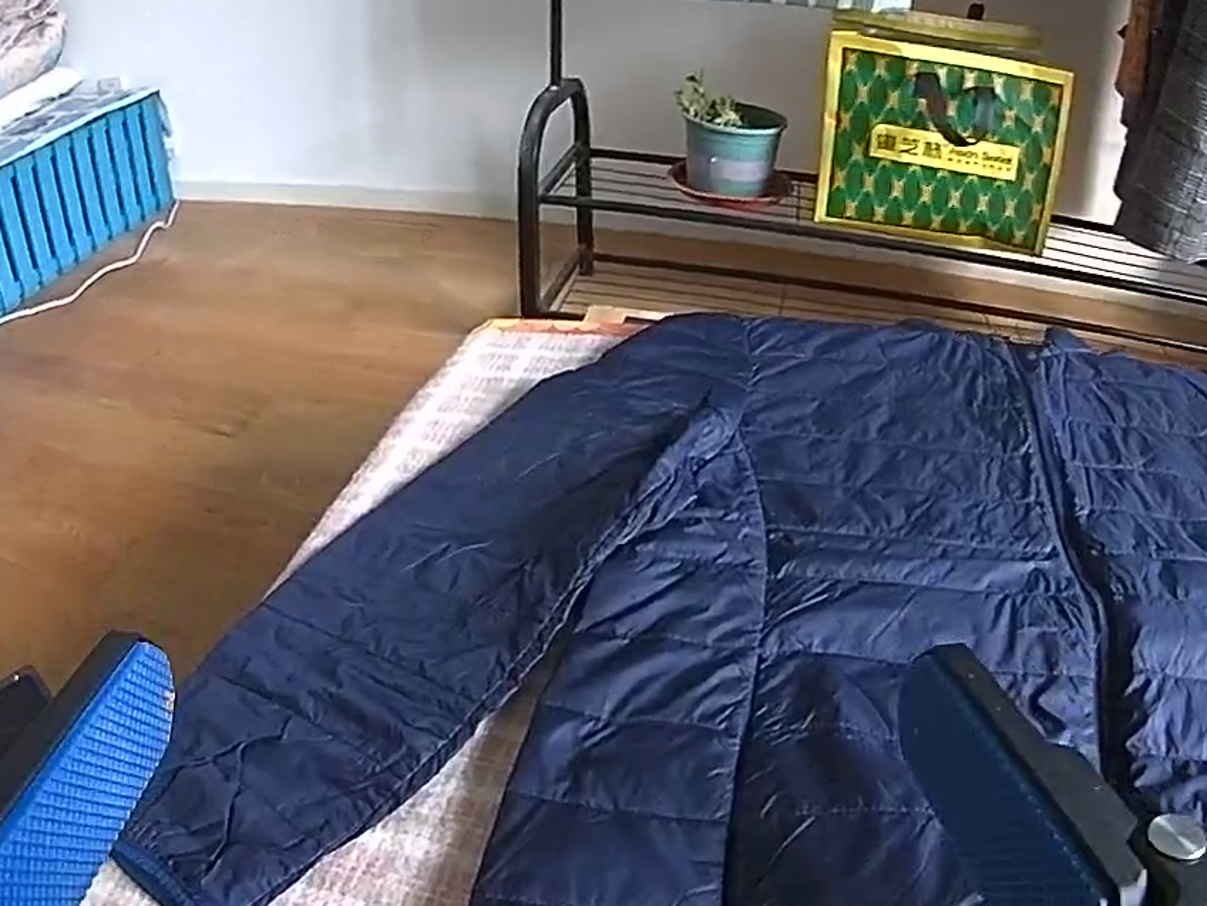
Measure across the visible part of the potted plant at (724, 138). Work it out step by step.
Actual size ≈ 13.1 cm
Endpoints: (686, 129), (776, 151)
Size in the image = sqrt((776 - 686)^2 + (151 - 129)^2) = 93 px
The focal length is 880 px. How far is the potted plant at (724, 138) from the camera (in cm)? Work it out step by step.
Distance from the camera = focal length * actual size / size in the image = 880 * 13.1 / 93 = 124.0 cm
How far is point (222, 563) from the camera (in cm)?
98.8
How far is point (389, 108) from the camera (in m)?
1.790
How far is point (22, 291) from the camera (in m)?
1.616
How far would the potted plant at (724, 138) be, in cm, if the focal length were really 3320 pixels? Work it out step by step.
Distance from the camera = focal length * actual size / size in the image = 3320 * 13.1 / 93 = 467.7 cm
